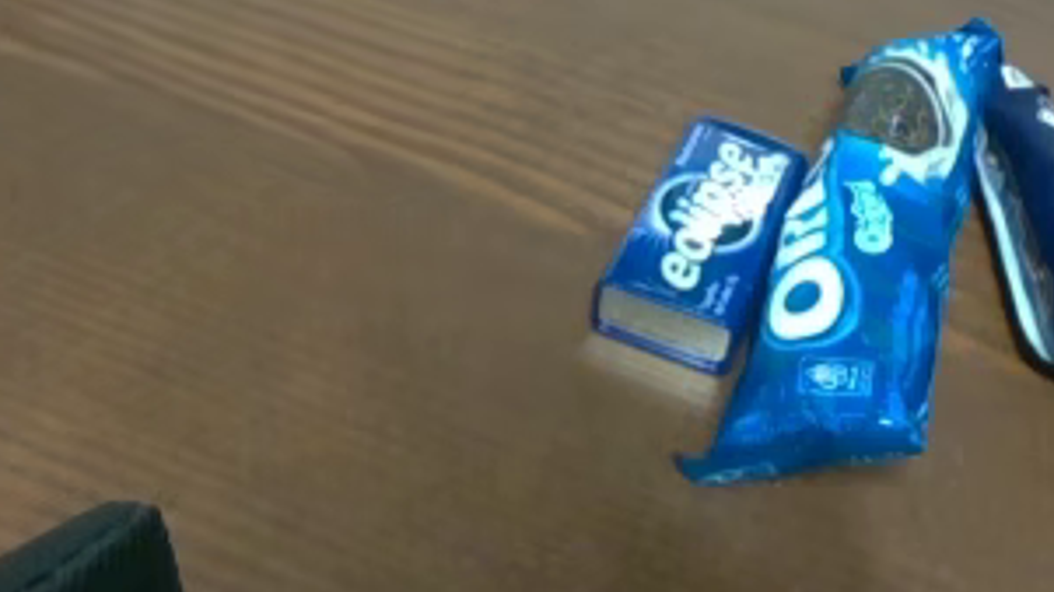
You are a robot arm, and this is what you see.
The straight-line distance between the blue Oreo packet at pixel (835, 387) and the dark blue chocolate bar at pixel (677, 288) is 2 inches.
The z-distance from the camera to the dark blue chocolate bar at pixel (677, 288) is 11 inches.
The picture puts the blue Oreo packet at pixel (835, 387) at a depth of 10 inches.
